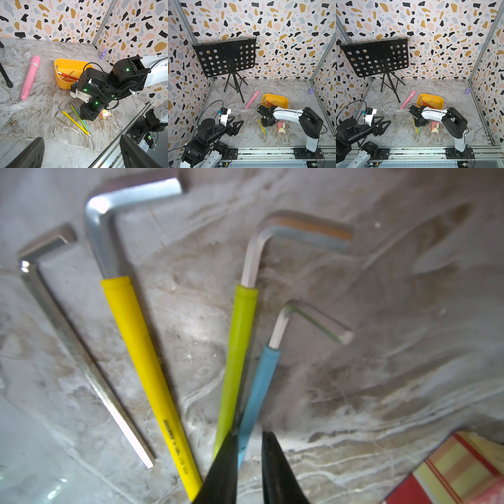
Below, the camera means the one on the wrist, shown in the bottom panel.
How much reach is still needed along the approach axis to get level with the bare steel key seen at [73, 343]? Measure in cm. Digits only. -> 1.0
What translation, sideways and vertical only, points the jaws at the green key seen at [237, 357]? Measure in cm. Digits only. Positive means left and up. -> 0.6, 4.6
Follow the gripper's pointing line: does it get within 4 cm of the bare steel key seen at [73, 343]? -> no
the blue key seen at [259, 383] relative to the jaws, all three axes please
Measure in cm. Digits only. Positive means left and up and forward. -> -0.3, 3.3, 0.4
Work out how far the gripper fingertips are from the yellow key seen at [143, 354]. Measure in cm. Digits only. -> 6.5
